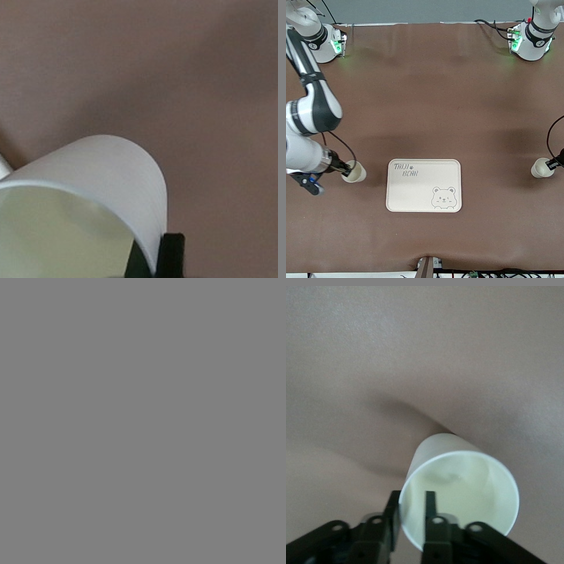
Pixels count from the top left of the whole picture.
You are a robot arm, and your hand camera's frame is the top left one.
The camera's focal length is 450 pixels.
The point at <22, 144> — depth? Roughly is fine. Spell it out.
Thirty-five centimetres.
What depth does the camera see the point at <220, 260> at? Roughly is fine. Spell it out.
Thirty-six centimetres.
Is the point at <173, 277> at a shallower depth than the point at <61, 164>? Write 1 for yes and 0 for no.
1
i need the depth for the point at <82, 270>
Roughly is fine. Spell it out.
Twenty-one centimetres.
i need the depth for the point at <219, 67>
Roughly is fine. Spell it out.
Thirty centimetres.
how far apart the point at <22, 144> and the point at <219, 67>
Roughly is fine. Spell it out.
Sixteen centimetres.
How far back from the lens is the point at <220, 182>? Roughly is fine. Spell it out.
Thirty-three centimetres.
